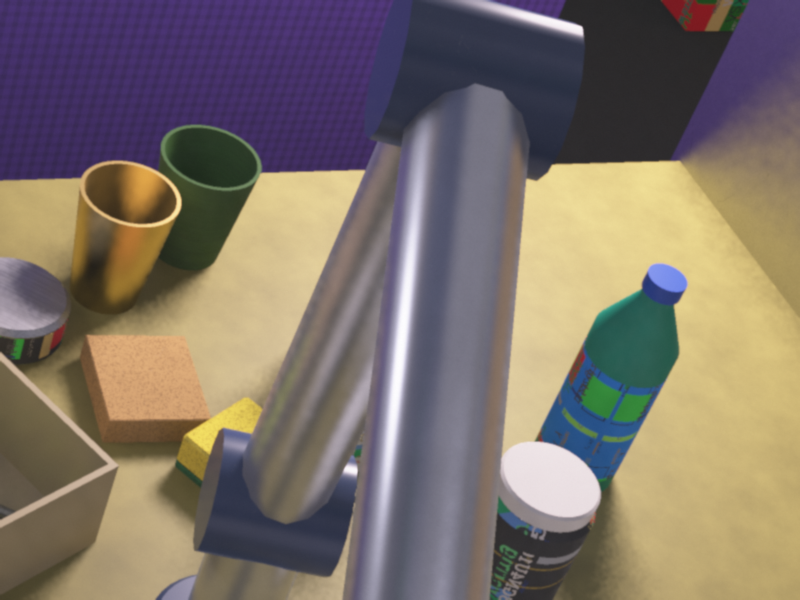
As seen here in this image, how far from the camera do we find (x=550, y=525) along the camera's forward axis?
129.5 cm

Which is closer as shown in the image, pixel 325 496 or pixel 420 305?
pixel 420 305

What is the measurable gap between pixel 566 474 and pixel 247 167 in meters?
0.379

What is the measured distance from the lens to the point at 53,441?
128.6cm

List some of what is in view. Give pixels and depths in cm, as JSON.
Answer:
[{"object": "cup", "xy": [202, 203], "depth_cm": 148.4}, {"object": "bottle", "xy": [618, 375], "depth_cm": 140.7}]

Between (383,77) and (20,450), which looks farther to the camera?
(20,450)

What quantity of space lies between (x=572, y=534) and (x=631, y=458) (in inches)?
9.28

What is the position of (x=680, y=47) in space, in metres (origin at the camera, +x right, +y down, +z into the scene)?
(0.561, -0.505, 3.918)

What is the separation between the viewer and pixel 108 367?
4.581 ft

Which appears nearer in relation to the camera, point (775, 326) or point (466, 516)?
point (466, 516)

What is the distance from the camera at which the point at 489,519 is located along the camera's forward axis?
0.763 metres

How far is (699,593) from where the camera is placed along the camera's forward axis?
144.2 cm

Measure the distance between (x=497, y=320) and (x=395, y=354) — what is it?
0.046 meters

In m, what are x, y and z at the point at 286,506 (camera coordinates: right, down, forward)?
(-0.065, 0.117, 1.113)

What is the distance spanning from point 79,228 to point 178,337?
0.353 ft

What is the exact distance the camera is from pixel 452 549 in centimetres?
74.1

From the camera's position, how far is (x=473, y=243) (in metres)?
0.812

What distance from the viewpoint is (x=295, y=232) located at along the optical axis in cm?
161.7
